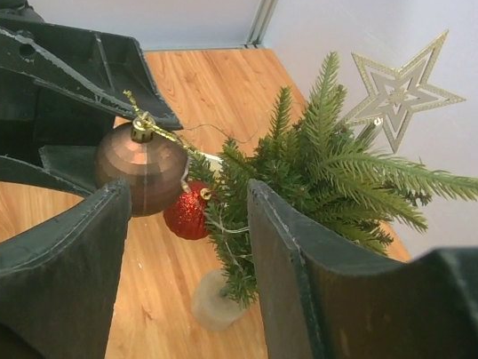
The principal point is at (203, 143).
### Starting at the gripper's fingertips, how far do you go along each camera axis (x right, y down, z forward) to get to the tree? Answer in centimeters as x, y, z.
(10.7, 1.1, 9.9)

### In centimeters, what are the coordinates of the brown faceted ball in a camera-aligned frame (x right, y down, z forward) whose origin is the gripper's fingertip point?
(-1.9, -0.9, 2.1)

